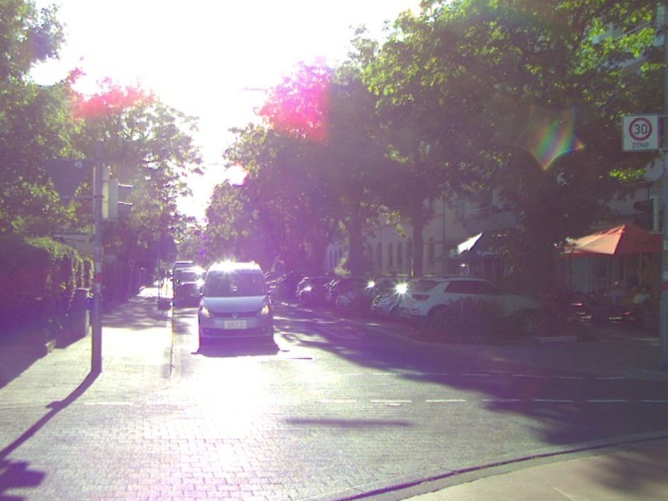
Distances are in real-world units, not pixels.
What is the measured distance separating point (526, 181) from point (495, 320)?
3.46 metres

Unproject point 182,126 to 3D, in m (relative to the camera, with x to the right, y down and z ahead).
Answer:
(-10.29, -8.06, 51.06)

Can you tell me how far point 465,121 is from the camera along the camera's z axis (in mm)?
21154

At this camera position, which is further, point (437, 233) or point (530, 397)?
point (437, 233)

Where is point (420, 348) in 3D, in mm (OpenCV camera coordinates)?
(1716, 1963, 16516)

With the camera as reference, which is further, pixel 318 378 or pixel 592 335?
pixel 592 335

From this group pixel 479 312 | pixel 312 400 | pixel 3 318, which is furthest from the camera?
pixel 479 312

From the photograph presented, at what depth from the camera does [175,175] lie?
54652 mm

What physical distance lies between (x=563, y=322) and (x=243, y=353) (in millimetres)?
9049

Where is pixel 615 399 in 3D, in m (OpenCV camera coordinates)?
(3.34, 1.75, 10.04)

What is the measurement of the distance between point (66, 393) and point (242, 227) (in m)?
60.9

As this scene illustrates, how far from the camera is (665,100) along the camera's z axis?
17.2 metres

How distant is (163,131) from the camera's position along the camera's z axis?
49.0m

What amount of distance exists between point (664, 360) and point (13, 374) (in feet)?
36.5

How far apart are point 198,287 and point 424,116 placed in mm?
7651

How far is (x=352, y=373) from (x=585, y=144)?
930 cm

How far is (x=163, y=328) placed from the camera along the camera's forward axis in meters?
19.3

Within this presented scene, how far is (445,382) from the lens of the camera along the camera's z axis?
11212 mm

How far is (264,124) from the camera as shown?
128 ft

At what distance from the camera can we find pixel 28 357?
12144mm

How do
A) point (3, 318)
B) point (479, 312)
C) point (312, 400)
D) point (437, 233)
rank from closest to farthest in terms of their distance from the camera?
point (312, 400) < point (3, 318) < point (479, 312) < point (437, 233)

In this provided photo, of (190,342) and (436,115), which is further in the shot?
(436,115)

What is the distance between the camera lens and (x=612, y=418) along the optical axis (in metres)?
8.65
